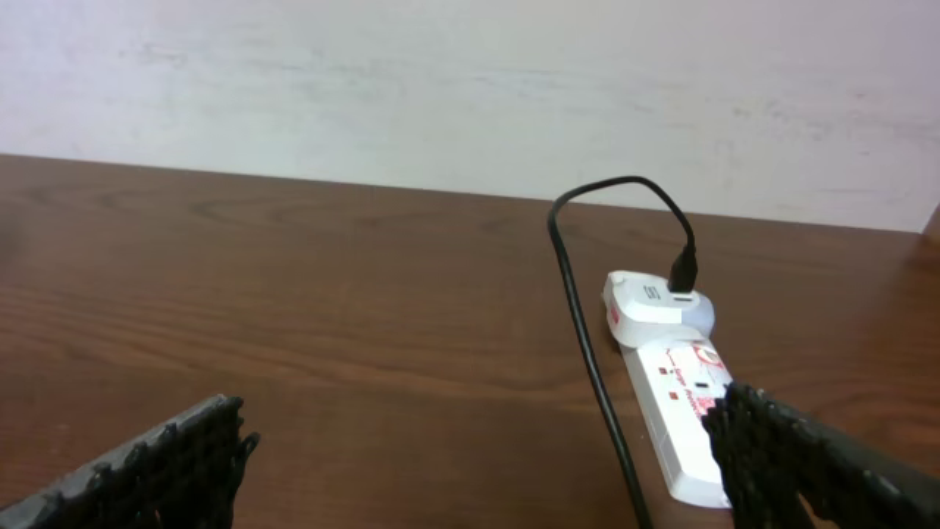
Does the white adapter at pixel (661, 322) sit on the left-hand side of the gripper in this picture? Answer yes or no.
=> No
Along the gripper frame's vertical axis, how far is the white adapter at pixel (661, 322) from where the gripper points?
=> Down: 10.4 cm
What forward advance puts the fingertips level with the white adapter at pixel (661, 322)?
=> 21.2 cm
